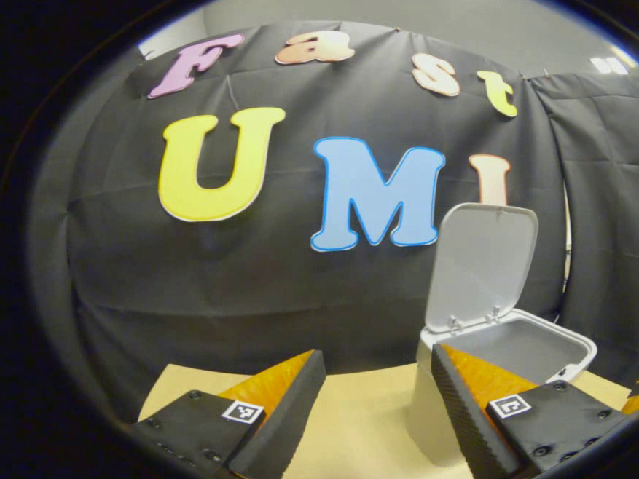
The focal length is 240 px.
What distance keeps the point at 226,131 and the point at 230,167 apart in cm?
13.6

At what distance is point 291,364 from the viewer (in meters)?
0.115

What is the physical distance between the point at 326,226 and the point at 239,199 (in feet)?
0.800

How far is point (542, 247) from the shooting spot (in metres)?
0.560

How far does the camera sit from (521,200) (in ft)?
2.023

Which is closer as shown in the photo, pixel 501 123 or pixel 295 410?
pixel 295 410

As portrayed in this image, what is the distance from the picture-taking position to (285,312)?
1.962ft

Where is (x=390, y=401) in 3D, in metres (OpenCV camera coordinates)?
(0.135, 0.423, 0.393)

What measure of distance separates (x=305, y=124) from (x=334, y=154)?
0.140 meters

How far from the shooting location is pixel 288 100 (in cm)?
58.8

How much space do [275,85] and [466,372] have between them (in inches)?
33.14

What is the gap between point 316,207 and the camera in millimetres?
606

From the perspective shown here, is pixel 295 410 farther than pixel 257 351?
No

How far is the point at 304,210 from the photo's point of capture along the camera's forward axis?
603 millimetres

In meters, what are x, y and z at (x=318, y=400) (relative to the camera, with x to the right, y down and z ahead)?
(-0.031, 0.421, 0.422)

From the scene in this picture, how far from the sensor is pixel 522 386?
0.165 ft

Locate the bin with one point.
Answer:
(534,344)
